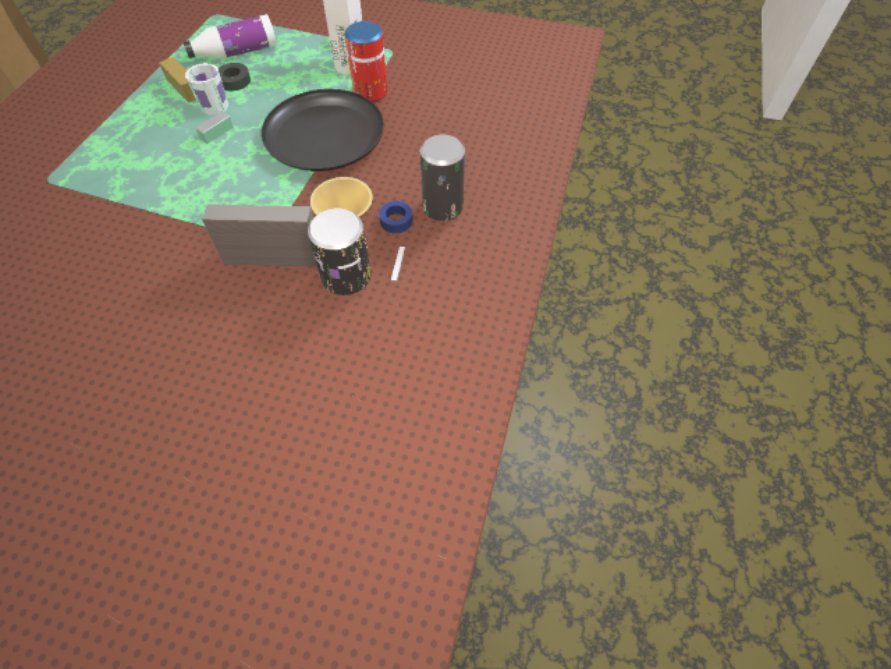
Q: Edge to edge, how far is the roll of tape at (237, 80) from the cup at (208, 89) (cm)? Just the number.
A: 2.3
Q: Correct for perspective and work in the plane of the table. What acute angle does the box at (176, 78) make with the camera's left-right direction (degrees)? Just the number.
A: 50
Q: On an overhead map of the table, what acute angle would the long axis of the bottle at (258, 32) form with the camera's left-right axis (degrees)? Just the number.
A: 24
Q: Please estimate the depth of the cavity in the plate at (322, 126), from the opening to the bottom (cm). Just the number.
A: 1.9
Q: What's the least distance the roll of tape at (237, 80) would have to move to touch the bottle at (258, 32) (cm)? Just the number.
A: 3.2
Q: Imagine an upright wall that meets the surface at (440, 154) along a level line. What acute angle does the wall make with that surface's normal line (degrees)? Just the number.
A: 1
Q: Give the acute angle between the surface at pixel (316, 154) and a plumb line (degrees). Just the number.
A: 90
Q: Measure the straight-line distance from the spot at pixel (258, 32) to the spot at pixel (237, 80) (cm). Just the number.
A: 12.2
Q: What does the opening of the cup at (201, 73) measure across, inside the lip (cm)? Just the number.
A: 5.0
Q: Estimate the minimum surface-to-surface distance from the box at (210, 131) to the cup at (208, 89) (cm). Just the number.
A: 2.9
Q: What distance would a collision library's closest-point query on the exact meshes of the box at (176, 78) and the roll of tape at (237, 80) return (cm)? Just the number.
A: 3.9
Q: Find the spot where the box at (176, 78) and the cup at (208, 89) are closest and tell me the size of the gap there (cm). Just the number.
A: 1.3
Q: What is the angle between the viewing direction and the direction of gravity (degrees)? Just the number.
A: 32
